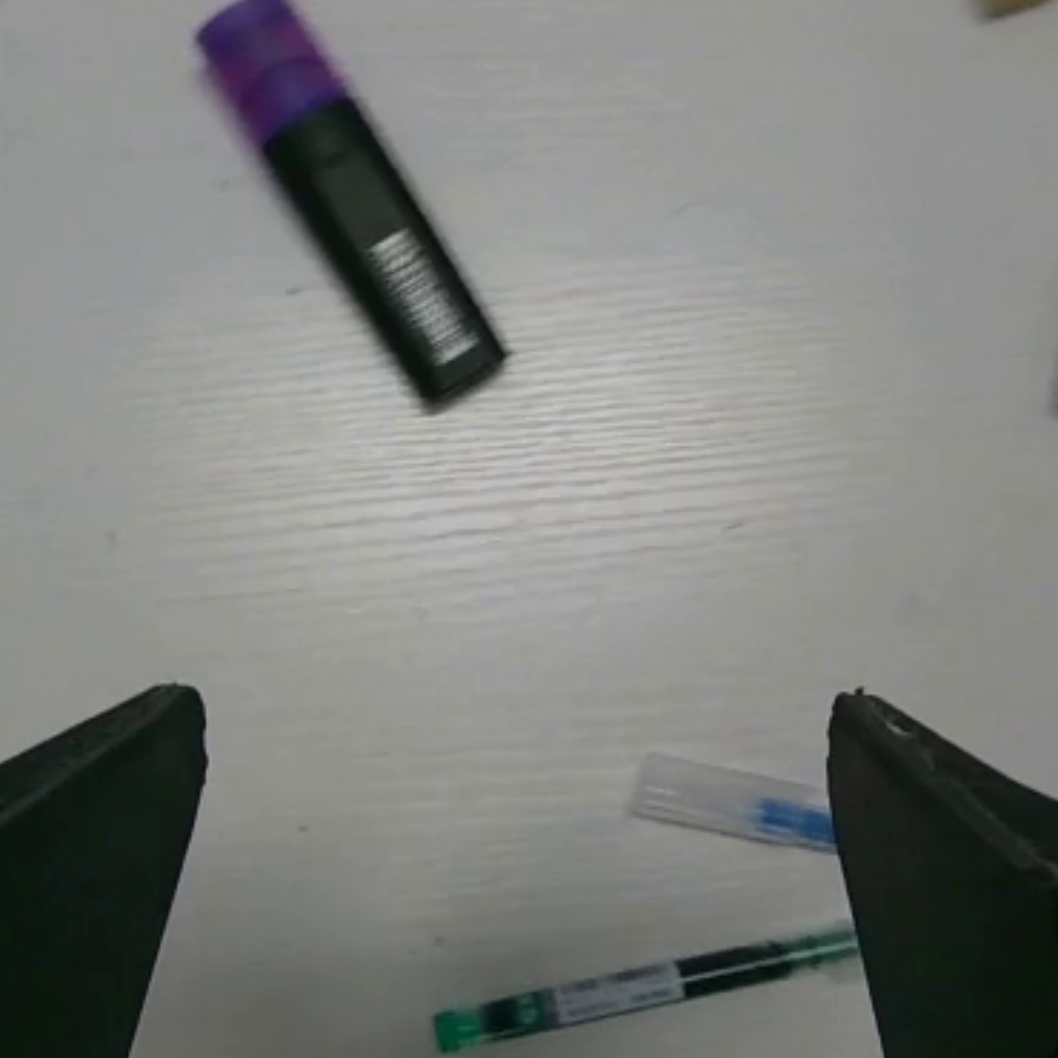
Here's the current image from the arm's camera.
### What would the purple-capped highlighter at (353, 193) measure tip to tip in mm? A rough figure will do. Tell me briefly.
106 mm.

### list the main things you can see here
purple and black marker, green-ended pen or tube, clear plastic piece with blue inside, two dark gripper fingers

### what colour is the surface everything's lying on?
white or light grey

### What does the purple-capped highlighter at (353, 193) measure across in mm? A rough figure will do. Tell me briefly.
I'd say 26 mm.

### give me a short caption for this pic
gripper above scattered stationery

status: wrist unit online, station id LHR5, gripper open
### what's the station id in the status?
the station id is LHR5.

